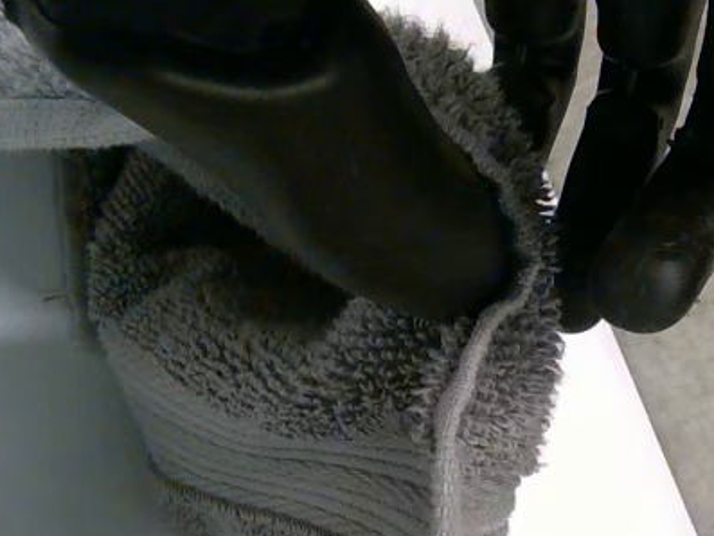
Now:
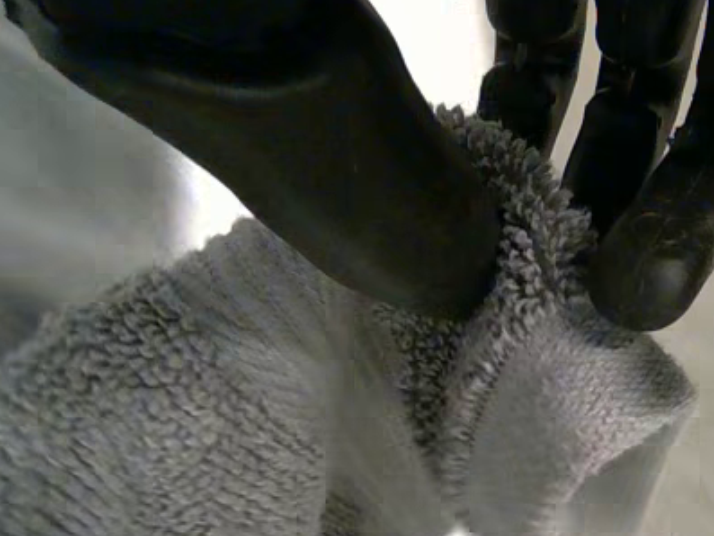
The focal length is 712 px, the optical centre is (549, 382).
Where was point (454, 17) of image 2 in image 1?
out of view
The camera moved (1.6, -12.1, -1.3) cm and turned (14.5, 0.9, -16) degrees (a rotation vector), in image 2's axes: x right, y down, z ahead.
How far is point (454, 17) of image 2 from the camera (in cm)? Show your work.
In image 1: out of view, so can't triangulate
Depth ≈ 69.8 cm
